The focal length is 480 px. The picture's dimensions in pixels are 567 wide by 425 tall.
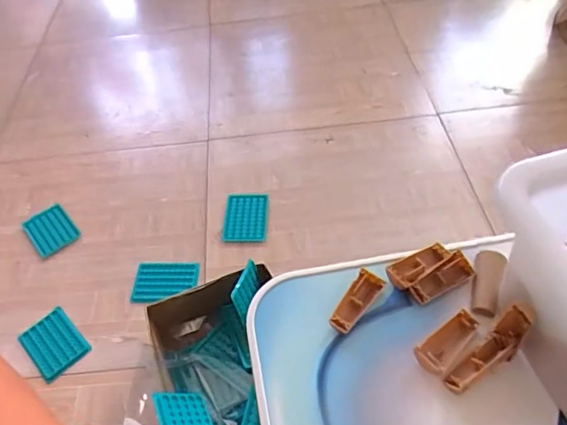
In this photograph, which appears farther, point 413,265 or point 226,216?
point 226,216

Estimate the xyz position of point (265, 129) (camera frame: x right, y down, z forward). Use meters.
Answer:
(-0.050, -0.227, 1.309)

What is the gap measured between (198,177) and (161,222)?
0.148 m

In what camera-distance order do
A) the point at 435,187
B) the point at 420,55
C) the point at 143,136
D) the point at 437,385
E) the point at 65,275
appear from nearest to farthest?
the point at 437,385 → the point at 65,275 → the point at 435,187 → the point at 143,136 → the point at 420,55

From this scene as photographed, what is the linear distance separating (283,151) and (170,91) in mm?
389

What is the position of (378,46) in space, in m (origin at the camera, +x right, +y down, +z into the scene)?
(0.268, -0.469, 1.364)

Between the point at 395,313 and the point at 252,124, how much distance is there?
40.82 inches

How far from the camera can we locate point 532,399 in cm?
31.2

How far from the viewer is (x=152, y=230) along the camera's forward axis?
1083 millimetres

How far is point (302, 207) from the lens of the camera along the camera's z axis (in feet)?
3.584

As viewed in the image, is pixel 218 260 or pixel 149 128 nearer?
pixel 218 260

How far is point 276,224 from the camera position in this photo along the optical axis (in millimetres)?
1071

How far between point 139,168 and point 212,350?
558 millimetres

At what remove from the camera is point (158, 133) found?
1326 mm

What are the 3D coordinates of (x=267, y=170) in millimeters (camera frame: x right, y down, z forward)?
(-39, -102, 1168)

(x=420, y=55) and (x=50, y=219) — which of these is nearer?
(x=50, y=219)

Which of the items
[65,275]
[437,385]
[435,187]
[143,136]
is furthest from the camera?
[143,136]

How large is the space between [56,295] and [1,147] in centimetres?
56.7

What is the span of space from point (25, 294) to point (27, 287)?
1.8cm

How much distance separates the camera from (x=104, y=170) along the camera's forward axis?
1.222 meters

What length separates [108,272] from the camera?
100.8 cm

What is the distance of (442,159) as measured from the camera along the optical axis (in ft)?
4.247

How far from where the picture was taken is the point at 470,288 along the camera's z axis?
360 millimetres
